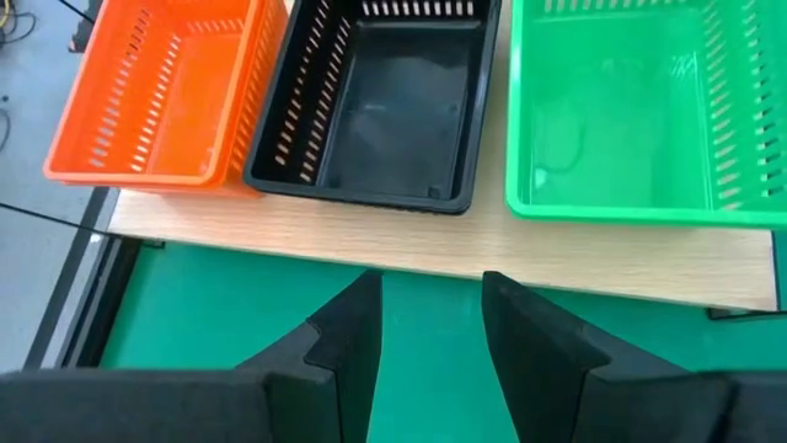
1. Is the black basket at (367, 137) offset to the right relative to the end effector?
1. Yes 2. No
2
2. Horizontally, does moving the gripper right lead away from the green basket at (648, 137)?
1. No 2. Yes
1
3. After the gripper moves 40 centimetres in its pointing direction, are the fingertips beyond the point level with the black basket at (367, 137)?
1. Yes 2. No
1
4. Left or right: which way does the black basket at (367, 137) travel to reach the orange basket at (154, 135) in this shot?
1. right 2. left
2
